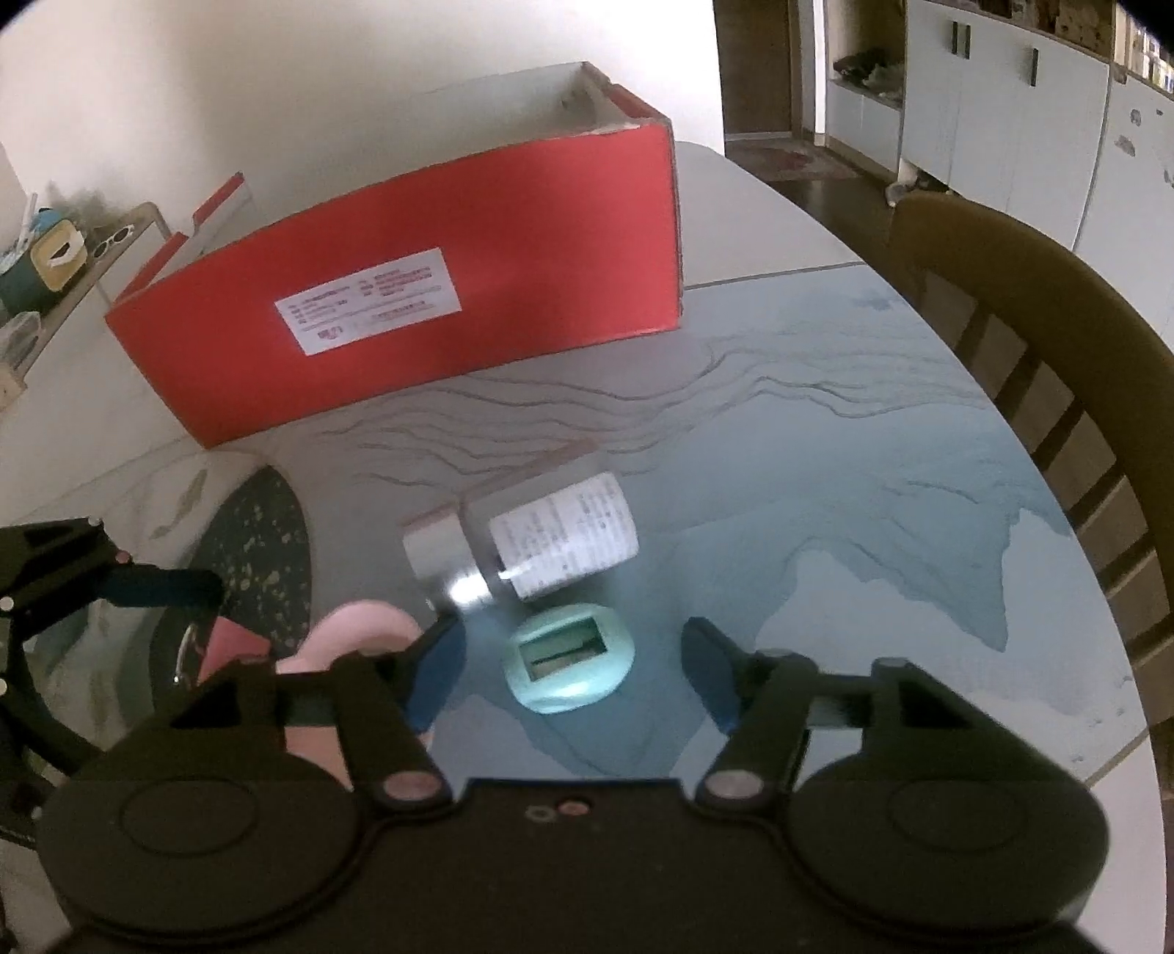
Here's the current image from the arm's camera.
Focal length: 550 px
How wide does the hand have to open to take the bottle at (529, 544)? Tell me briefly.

Around 3.7 cm across.

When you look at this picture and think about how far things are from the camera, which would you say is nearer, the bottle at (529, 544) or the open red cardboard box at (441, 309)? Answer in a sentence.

The bottle is nearer.

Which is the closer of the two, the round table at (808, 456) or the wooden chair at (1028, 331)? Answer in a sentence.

It's the round table.

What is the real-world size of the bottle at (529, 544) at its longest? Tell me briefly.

About 6.3 cm, I think.

